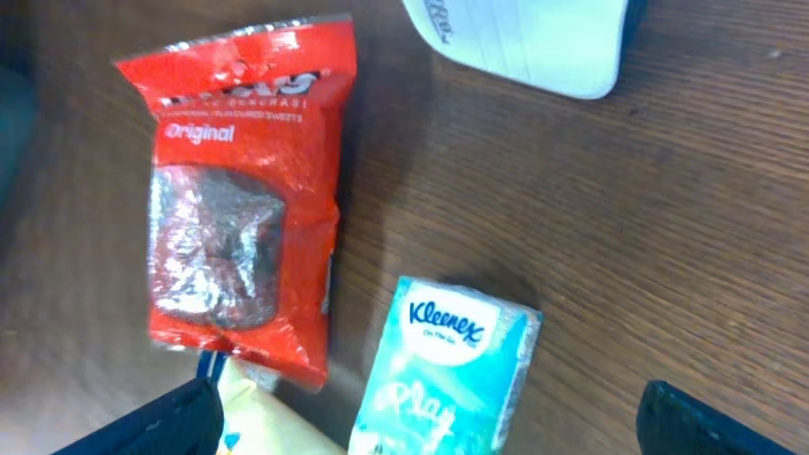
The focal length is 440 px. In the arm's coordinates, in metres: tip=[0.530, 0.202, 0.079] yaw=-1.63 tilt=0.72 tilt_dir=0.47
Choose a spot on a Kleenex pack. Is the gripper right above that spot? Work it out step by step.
Kleenex pack: pixel (445, 385)
Going straight down, the gripper lands at: (497, 374)
Error right in the picture ~ -0.019 m
Error up in the picture ~ -0.004 m
Picture right, in the arm's axes = (cos(yaw), sin(yaw)) = (cos(-1.63), sin(-1.63)) = (-0.059, -0.998)
Picture up, in the arm's axes = (-sin(yaw), cos(yaw)) = (0.998, -0.059)
Move = error right * picture right + error up * picture up = -0.019 * (-0.059, -0.998) + (-0.004) * (0.998, -0.059) = (-0.003, 0.019) m
Target = tip + move = (0.530, 0.202) + (-0.003, 0.019) = (0.527, 0.221) m
Length of the move = sqrt((-0.003)**2 + 0.019**2) = 0.019 m
Lined up (within 0.02 m)? 0.019 < 0.02, so yes
